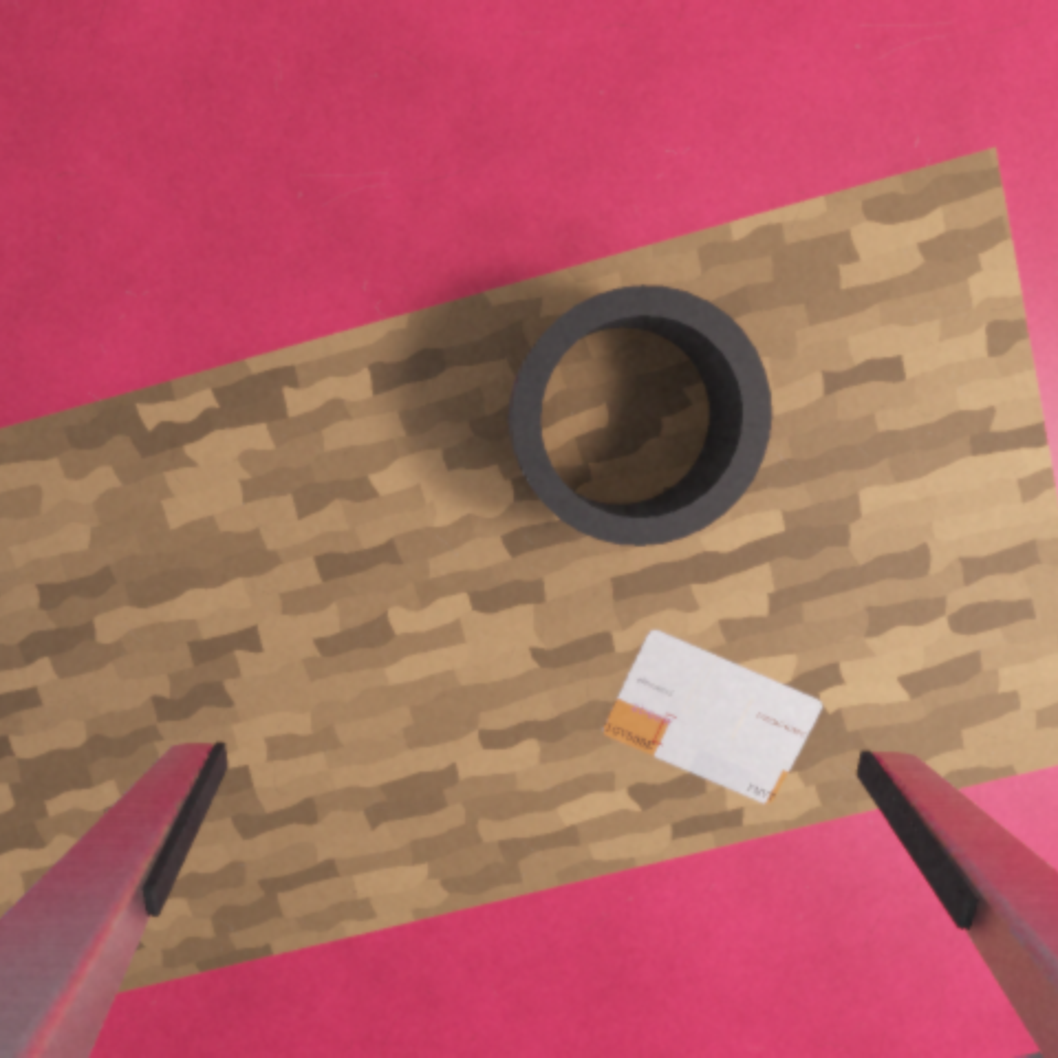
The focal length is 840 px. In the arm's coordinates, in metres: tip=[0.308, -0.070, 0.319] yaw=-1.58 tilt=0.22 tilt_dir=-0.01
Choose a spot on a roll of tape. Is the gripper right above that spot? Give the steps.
Roll of tape: at (726, 422)
Where the gripper would land: (503, 536)
Gap right in the picture ≈ 0.089 m
Gap up in the picture ≈ 0.052 m
Picture right, in the arm's axes = (cos(yaw), sin(yaw)) = (cos(-1.58), sin(-1.58)) = (-0.009, -1.000)
Picture up, in the arm's axes = (-sin(yaw), cos(yaw)) = (1.000, -0.009)
Move = gap right · picture right + gap up · picture up = 0.089 · (-0.009, -1.000) + 0.052 · (1.000, -0.009) = (0.051, -0.089) m
New position = tip + move = (0.308, -0.070) + (0.051, -0.089) = (0.359, -0.159) m
Length of the move = √(0.051² + (-0.089)²) = 0.103 m
Lined up (within 0.02 m)? 0.103 ≥ 0.02, so no
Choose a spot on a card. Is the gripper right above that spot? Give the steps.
Card: at (710, 717)
Where the gripper would land: (503, 536)
Gap right in the picture ≈ 0.096 m
Gap up in the picture ≈ -0.082 m
Picture right, in the arm's axes = (cos(yaw), sin(yaw)) = (cos(-1.58), sin(-1.58)) = (-0.009, -1.000)
Picture up, in the arm's axes = (-sin(yaw), cos(yaw)) = (1.000, -0.009)
Move = gap right · picture right + gap up · picture up = 0.096 · (-0.009, -1.000) + (-0.082) · (1.000, -0.009) = (-0.083, -0.095) m
New position = tip + move = (0.308, -0.070) + (-0.083, -0.095) = (0.225, -0.165) m
Length of the move = √((-0.083)² + (-0.095)²) = 0.126 m
Lined up (within 0.02 m)? 0.126 ≥ 0.02, so no
